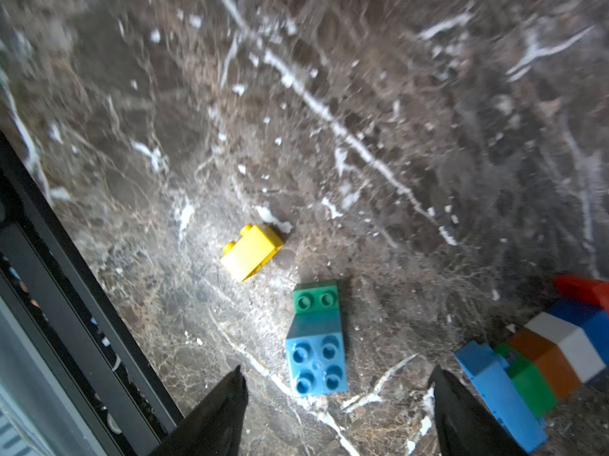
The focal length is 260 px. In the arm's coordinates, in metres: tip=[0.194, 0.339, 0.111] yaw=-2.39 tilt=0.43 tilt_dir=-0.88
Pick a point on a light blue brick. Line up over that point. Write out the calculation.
Light blue brick: at (318, 365)
Spot straight below the gripper: (335, 325)
Offset right in the image ≈ -0.009 m
Offset up in the image ≈ -0.019 m
Image right, in the arm's axes = (cos(yaw), sin(yaw)) = (cos(-2.39), sin(-2.39)) = (-0.731, -0.683)
Image up, in the arm's axes = (-sin(yaw), cos(yaw)) = (0.683, -0.731)
Move = offset right × image right + offset up × image up = -0.009 × (-0.731, -0.683) + (-0.019) × (0.683, -0.731) = (-0.006, 0.020) m
New position = tip + move = (0.194, 0.339) + (-0.006, 0.020) = (0.188, 0.359) m
Length of the move = √((-0.006)² + 0.020²) = 0.021 m
Lined up before the move (within 0.02 m)? 0.021 ≥ 0.02, so no
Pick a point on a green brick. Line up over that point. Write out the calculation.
Green brick: at (317, 301)
Spot straight below the gripper: (335, 325)
Offset right in the image ≈ -0.011 m
Offset up in the image ≈ 0.004 m
Image right, in the arm's axes = (cos(yaw), sin(yaw)) = (cos(-2.39), sin(-2.39)) = (-0.731, -0.683)
Image up, in the arm's axes = (-sin(yaw), cos(yaw)) = (0.683, -0.731)
Move = offset right × image right + offset up × image up = -0.011 × (-0.731, -0.683) + 0.004 × (0.683, -0.731) = (0.011, 0.005) m
New position = tip + move = (0.194, 0.339) + (0.011, 0.005) = (0.205, 0.344) m
Length of the move = √(0.011² + 0.005²) = 0.012 m
Lined up before the move (within 0.02 m)? 0.012 < 0.02, so yes
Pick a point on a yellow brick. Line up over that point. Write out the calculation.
Yellow brick: at (251, 251)
Spot straight below the gripper: (335, 325)
Offset right in the image ≈ -0.054 m
Offset up in the image ≈ 0.038 m
Image right, in the arm's axes = (cos(yaw), sin(yaw)) = (cos(-2.39), sin(-2.39)) = (-0.731, -0.683)
Image up, in the arm's axes = (-sin(yaw), cos(yaw)) = (0.683, -0.731)
Move = offset right × image right + offset up × image up = -0.054 × (-0.731, -0.683) + 0.038 × (0.683, -0.731) = (0.065, 0.009) m
New position = tip + move = (0.194, 0.339) + (0.065, 0.009) = (0.259, 0.348) m
Length of the move = √(0.065² + 0.009²) = 0.066 m
Lined up before the move (within 0.02 m)? 0.066 ≥ 0.02, so no
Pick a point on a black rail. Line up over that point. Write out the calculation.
Black rail: at (66, 276)
Spot straight below the gripper: (335, 325)
Offset right in the image ≈ -0.203 m
Offset up in the image ≈ 0.016 m
Image right, in the arm's axes = (cos(yaw), sin(yaw)) = (cos(-2.39), sin(-2.39)) = (-0.731, -0.683)
Image up, in the arm's axes = (-sin(yaw), cos(yaw)) = (0.683, -0.731)
Move = offset right × image right + offset up × image up = -0.203 × (-0.731, -0.683) + 0.016 × (0.683, -0.731) = (0.159, 0.127) m
New position = tip + move = (0.194, 0.339) + (0.159, 0.127) = (0.353, 0.466) m
Length of the move = √(0.159² + 0.127²) = 0.203 m
Lined up before the move (within 0.02 m)? 0.203 ≥ 0.02, so no
